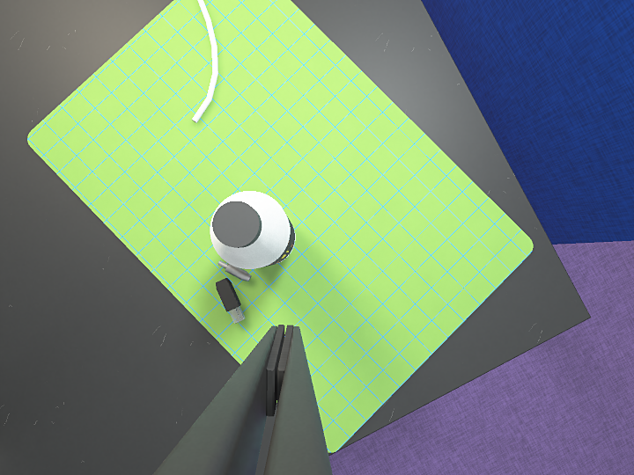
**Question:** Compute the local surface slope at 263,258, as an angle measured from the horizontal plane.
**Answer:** Approx. 62°

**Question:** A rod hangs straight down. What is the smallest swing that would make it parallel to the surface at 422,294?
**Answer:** Approx. 90°

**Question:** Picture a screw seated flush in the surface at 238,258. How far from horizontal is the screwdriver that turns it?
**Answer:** Approx. 28°

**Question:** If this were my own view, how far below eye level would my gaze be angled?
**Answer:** Approx. 87°

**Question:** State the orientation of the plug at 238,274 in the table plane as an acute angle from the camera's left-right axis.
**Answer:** Approx. 28°

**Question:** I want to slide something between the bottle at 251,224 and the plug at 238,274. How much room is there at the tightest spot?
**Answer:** Approx. 1.2 cm

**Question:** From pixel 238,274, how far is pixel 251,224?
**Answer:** Approx. 16.7 cm

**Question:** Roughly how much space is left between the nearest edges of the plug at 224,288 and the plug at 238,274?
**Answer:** Approx. 0.6 cm

